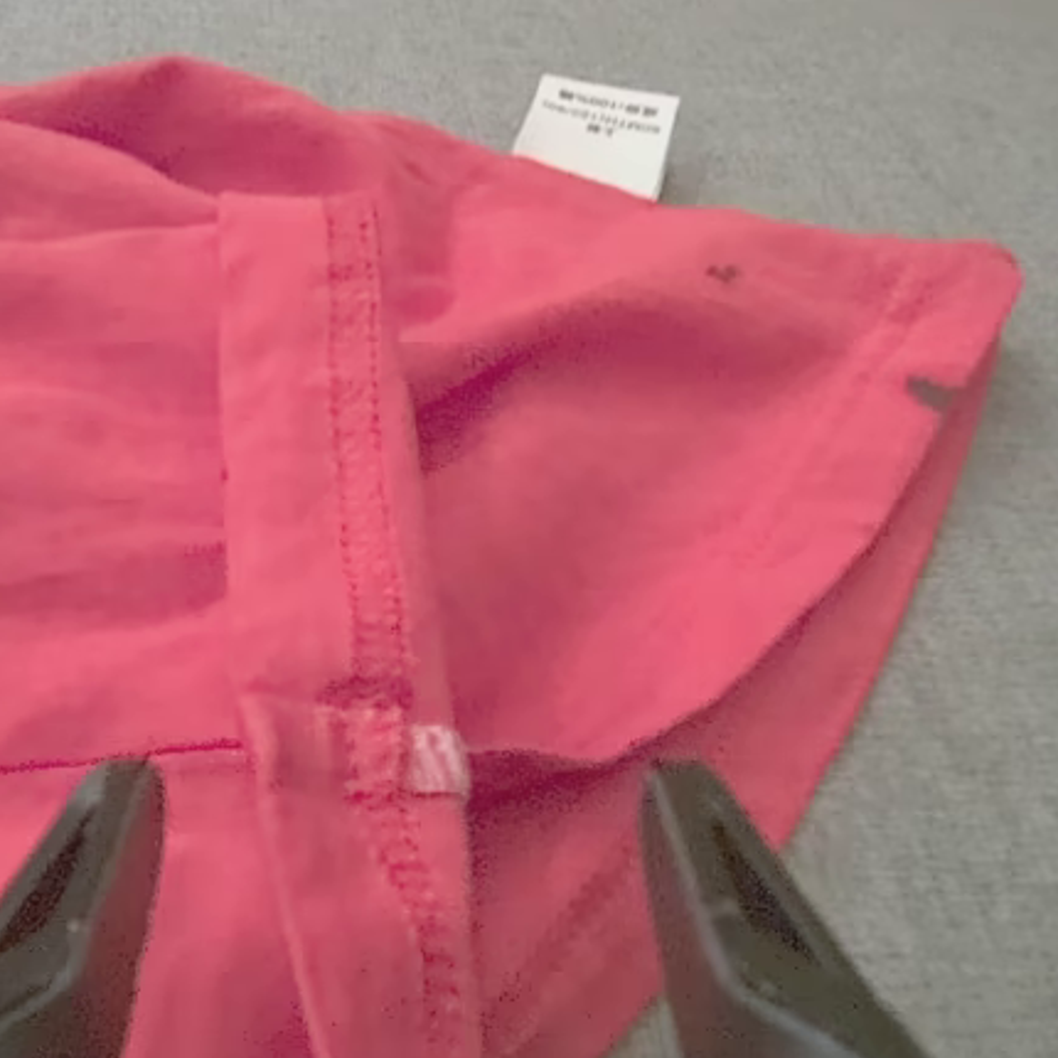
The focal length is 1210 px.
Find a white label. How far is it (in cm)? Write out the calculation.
Position in the image: (601, 129)
Edge pixels: (523, 118), (670, 149)
Size in the image = sqrt((670 - 523)^2 + (149 - 118)^2) = 150 px
Actual size: about 2.6 cm
Distance from the camera = focal length * actual size / size in the image = 1210 * 2.6 / 150 = 21.0 cm
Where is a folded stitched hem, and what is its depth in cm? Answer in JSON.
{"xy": [357, 525], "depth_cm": 12.7}
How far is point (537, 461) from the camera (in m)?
0.157
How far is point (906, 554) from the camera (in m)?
0.168
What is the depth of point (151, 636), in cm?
13.3
